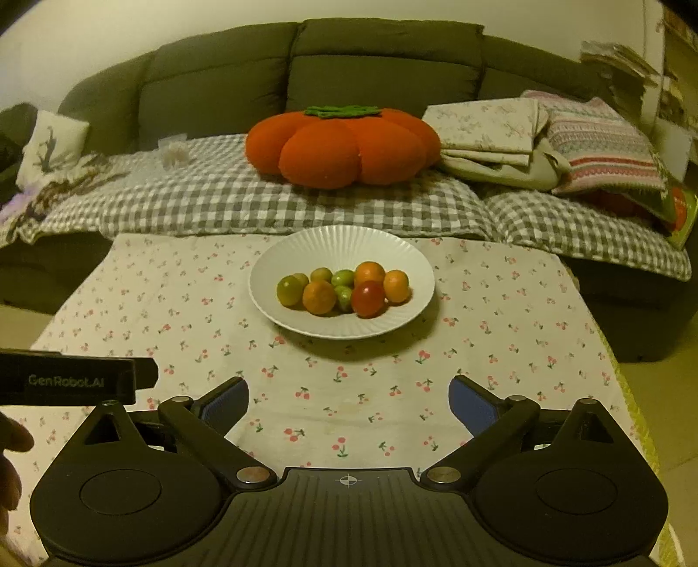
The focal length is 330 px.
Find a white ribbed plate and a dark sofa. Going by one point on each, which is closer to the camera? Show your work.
White ribbed plate: at (340, 244), depth ≈ 45.1 cm
Dark sofa: at (306, 66), depth ≈ 83.1 cm
Depths: 45.1 < 83.1
Answer: white ribbed plate
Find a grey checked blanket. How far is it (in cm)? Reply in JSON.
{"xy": [218, 196], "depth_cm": 52.2}
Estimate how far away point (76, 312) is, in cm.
37.2
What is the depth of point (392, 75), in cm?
79.5
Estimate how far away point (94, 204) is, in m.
0.55
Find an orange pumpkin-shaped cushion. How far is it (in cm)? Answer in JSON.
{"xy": [343, 146], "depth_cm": 46.6}
